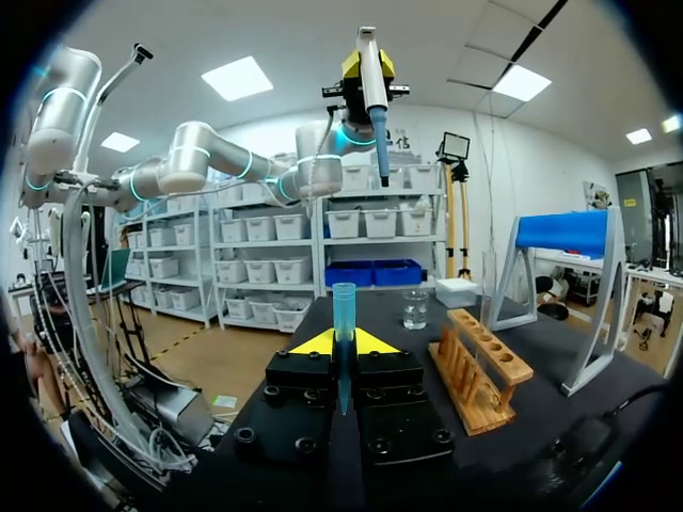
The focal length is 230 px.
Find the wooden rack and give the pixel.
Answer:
(480, 364)

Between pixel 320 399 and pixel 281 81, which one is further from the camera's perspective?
pixel 281 81

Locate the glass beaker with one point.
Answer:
(413, 309)

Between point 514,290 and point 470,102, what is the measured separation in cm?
247.0

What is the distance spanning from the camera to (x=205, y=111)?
2059mm

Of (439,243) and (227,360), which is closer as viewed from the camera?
(227,360)

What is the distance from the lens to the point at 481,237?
236.9cm

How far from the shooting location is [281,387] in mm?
76

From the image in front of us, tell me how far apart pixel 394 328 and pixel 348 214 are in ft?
4.77

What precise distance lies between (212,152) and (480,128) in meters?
3.11

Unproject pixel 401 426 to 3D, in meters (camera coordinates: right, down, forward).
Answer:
(0.018, 0.057, 0.054)

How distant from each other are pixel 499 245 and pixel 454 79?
205.1 centimetres

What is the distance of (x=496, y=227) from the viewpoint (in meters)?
2.35

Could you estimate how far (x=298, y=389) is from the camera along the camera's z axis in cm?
7.6

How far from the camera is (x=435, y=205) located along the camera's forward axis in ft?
7.30

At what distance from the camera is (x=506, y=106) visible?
6.369 feet

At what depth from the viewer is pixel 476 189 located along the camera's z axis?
2351 mm

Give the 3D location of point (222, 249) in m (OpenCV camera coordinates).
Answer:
(-1.597, 0.002, 2.605)

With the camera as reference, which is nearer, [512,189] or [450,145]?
[450,145]
